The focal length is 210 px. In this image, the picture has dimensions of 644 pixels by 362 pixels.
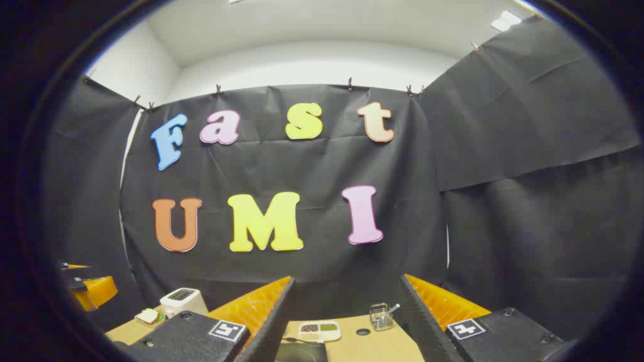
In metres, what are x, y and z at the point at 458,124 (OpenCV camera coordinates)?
(0.650, -0.338, 0.791)

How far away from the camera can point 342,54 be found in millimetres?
1405

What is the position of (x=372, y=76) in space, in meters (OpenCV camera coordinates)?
(0.346, -0.895, 1.286)

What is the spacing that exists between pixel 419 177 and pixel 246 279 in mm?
1054

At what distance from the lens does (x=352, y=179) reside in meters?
0.996

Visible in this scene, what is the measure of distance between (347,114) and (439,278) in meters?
1.158

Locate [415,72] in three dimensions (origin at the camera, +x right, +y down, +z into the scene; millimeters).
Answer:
(717, -1028, 1300)

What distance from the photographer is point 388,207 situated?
3.075ft

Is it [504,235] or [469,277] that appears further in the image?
[469,277]

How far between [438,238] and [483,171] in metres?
0.450

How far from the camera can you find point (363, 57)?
4.548 ft

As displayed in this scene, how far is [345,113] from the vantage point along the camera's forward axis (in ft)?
3.737

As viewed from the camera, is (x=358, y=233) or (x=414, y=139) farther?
(x=414, y=139)

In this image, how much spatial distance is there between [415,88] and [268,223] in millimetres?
1401

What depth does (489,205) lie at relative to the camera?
60.4 centimetres

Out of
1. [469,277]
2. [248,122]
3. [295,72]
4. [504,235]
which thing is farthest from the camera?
[295,72]

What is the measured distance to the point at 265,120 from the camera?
1.102 m

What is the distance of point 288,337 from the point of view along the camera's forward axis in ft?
1.796

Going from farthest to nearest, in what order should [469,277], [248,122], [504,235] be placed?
[248,122] > [469,277] > [504,235]

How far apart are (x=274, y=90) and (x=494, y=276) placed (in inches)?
64.11

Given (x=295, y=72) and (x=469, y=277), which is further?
(x=295, y=72)

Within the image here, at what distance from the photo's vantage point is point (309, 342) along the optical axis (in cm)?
49.6

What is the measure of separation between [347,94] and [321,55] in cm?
61.2
